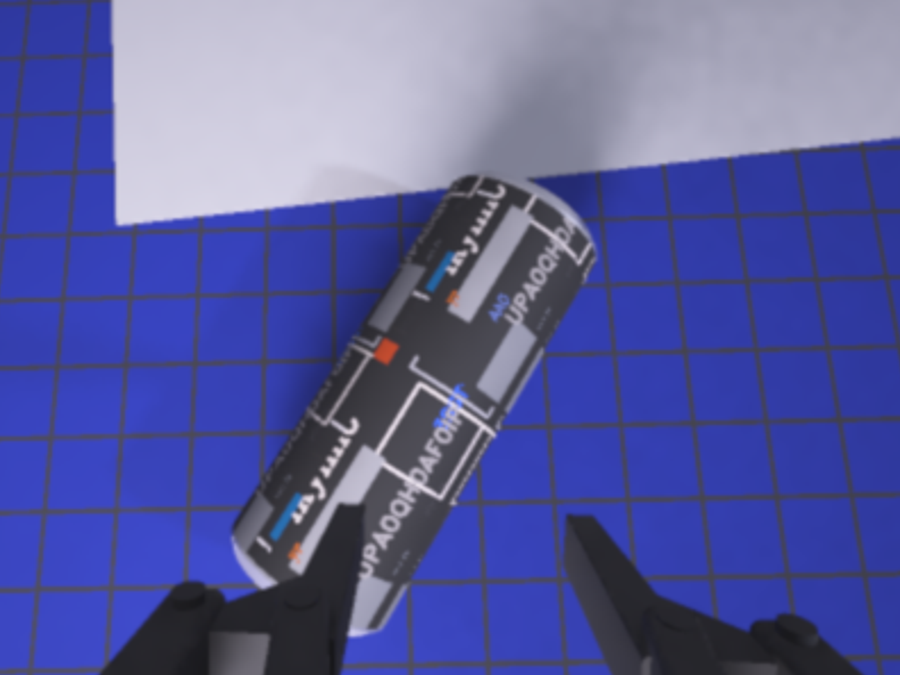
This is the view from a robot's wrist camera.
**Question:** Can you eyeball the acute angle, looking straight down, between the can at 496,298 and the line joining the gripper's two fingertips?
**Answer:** 61 deg

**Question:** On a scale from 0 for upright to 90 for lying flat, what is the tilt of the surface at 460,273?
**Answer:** 75 deg

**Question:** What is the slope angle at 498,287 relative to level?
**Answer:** 9 deg

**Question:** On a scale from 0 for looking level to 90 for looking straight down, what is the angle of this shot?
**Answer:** 81 deg

